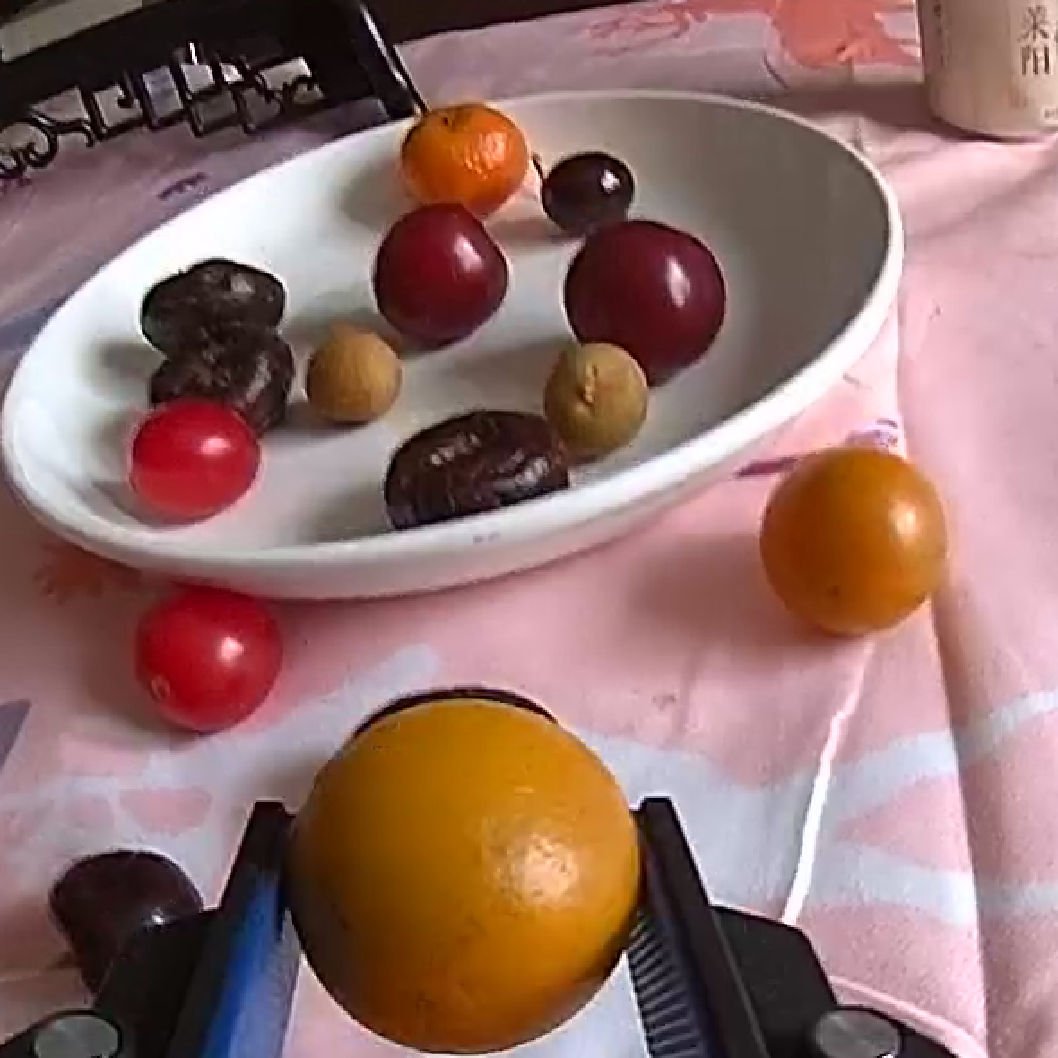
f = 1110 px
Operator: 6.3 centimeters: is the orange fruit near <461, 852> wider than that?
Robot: no
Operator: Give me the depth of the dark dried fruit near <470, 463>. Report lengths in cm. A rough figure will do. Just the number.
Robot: 23
